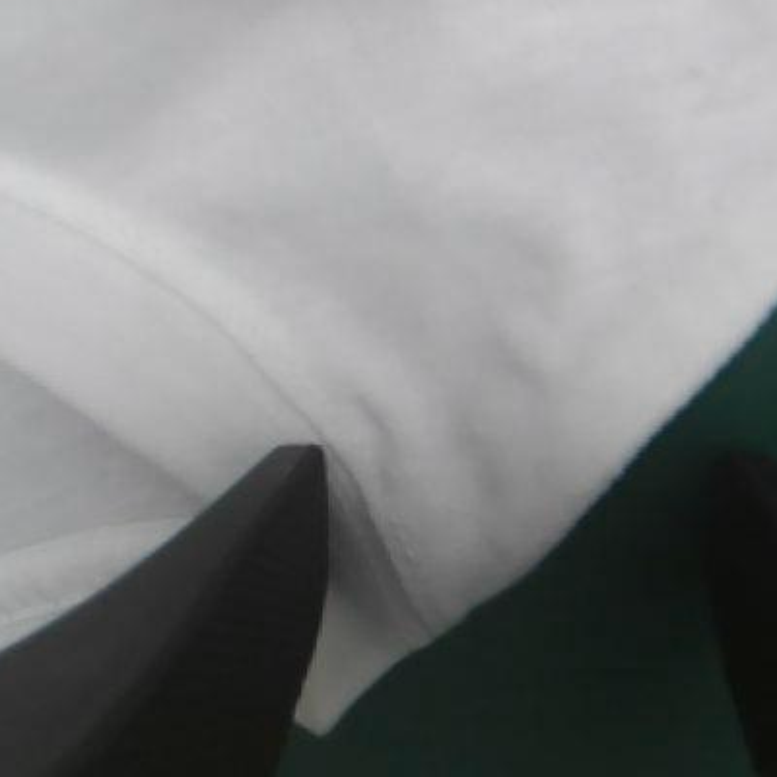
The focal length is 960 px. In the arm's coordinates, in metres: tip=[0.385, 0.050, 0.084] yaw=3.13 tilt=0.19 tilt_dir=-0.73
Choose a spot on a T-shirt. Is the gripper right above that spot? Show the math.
T-shirt: at (476, 136)
Going straight down, the gripper lands at: (526, 498)
Error right in the image ~ -0.008 m
Error up in the image ~ 0.048 m
Image right, in the arm's axes = (cos(yaw), sin(yaw)) = (cos(3.13), sin(3.13)) = (-1.000, 0.012)
Image up, in the arm's axes = (-sin(yaw), cos(yaw)) = (-0.012, -1.000)
Move = error right * image right + error up * image up = -0.008 * (-1.000, 0.012) + 0.048 * (-0.012, -1.000) = (0.007, -0.048) m
New position = tip + move = (0.385, 0.050) + (0.007, -0.048) = (0.392, 0.002) m
Distance to move = sqrt(0.007**2 + (-0.048)**2) = 0.049 m
Lined up (within 0.02 m)? 0.049 >= 0.02, so no
